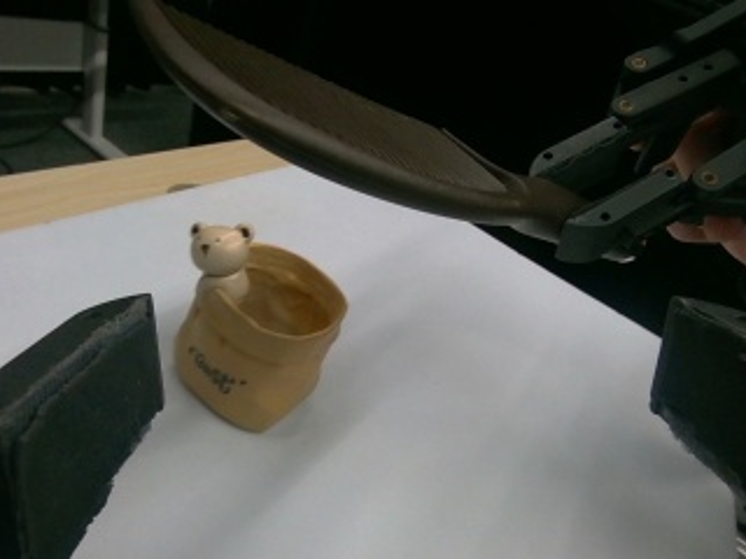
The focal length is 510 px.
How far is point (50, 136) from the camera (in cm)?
166.7
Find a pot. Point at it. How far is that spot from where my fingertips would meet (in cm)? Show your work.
Where the fingertips would meet: at (404, 313), depth ≈ 11.4 cm
Pot: at (264, 338), depth ≈ 24.0 cm
Ahead = object depth - fingertip depth = 24.0 - 11.4 = 12.6 cm
Right of the fingertips ≈ -5.5 cm
Down from the fingertips ≈ 2.1 cm
Total distance = √(ahead² + right² + down²) = √(12.6² + (-5.5)² + 2.1²) = 13.9 cm
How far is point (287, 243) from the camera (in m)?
0.44
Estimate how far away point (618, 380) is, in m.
0.45
